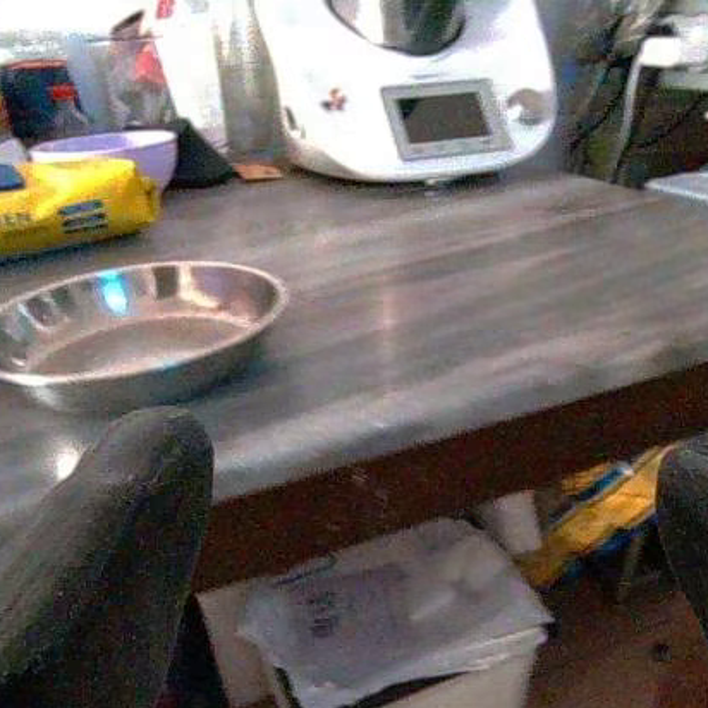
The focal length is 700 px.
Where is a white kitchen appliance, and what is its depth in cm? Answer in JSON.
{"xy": [411, 90], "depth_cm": 68.9}
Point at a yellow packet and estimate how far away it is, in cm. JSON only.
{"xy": [83, 201], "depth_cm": 52.9}
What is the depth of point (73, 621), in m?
0.062
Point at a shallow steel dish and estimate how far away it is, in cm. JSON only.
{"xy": [133, 335], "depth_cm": 37.2}
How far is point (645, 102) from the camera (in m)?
0.889
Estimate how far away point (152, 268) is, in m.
0.402
